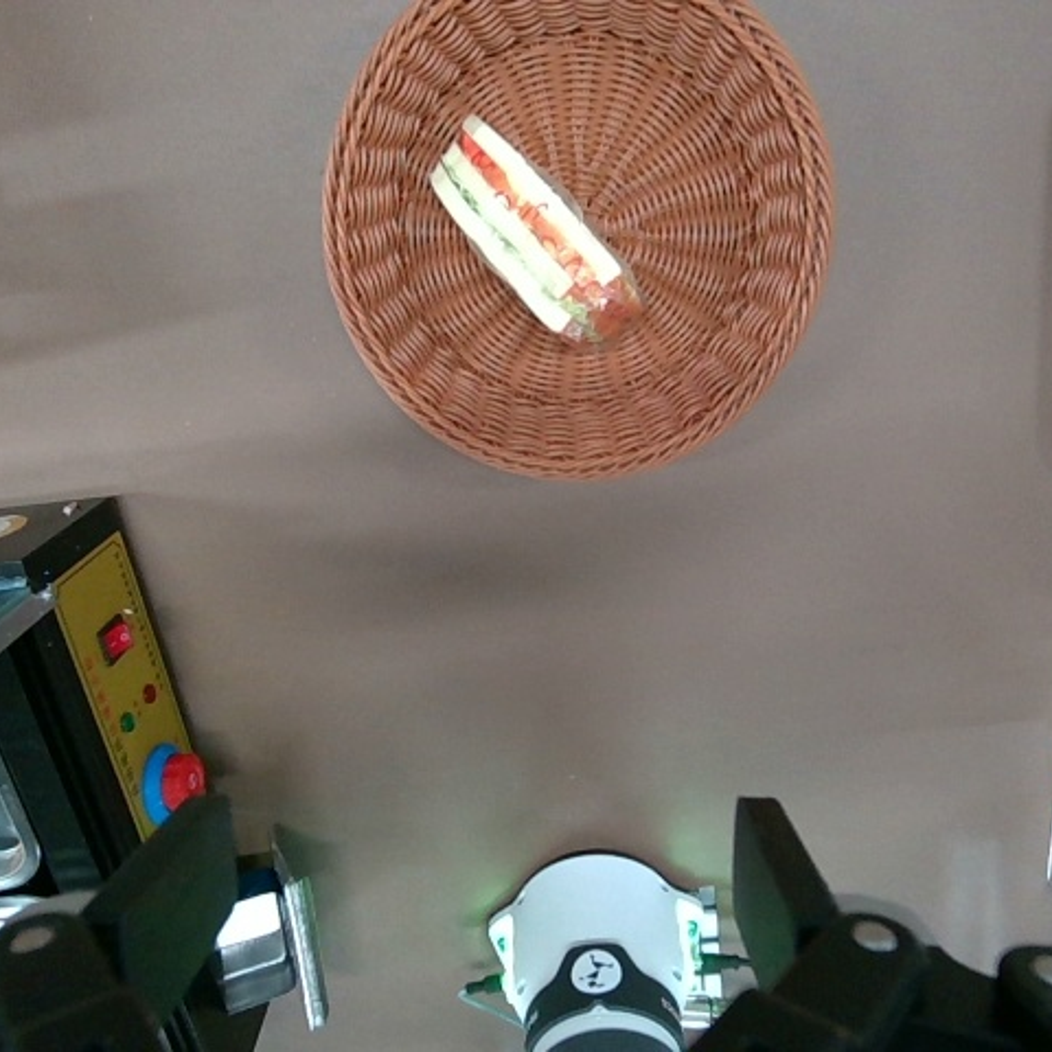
How wide does the sandwich at (533, 229) measure?
A) 5 cm
B) 8 cm
Answer: A
How long is the sandwich at (533, 229) from one end to the other?
A) 24 cm
B) 37 cm
C) 15 cm
D) 59 cm
Answer: C
Out of the sandwich at (533, 229) and the black control box at (121, 700), which is closer in?
A) the black control box
B) the sandwich
Answer: B
